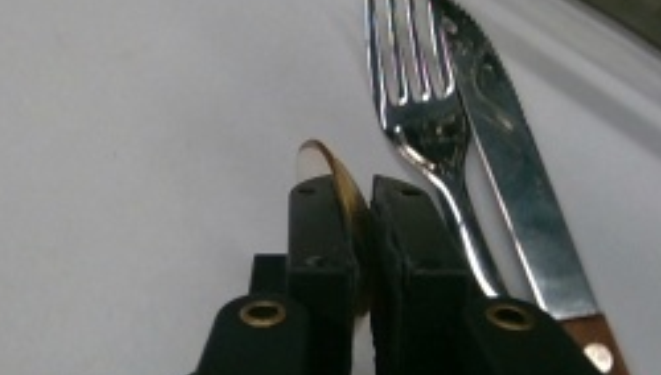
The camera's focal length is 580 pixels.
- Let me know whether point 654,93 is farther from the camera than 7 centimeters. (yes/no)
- yes
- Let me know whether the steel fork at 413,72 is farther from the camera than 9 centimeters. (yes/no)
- yes
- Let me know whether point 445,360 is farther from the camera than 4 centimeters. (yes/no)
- yes
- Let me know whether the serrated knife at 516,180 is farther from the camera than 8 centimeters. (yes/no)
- yes
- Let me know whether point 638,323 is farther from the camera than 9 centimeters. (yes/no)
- yes
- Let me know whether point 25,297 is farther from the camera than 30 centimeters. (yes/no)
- no
